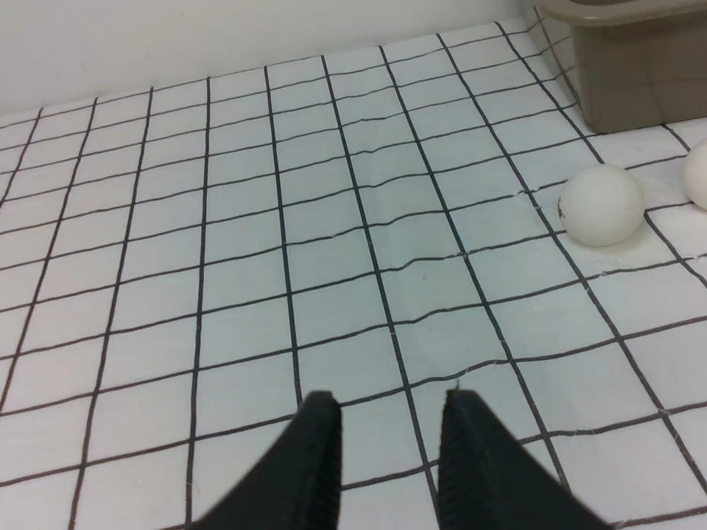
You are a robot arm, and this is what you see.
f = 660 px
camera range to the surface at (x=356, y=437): 11 in.
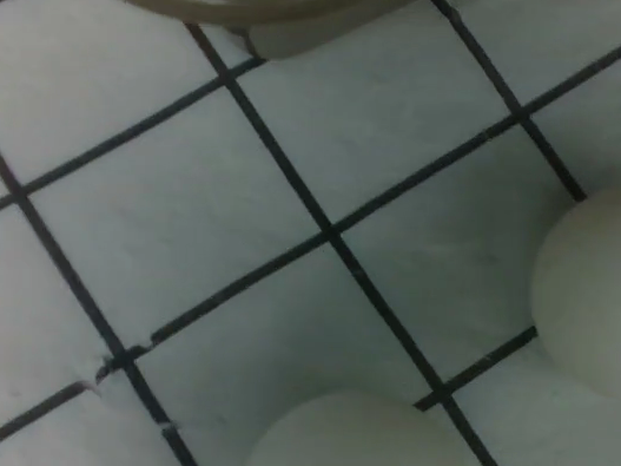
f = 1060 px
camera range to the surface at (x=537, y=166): 9 in.
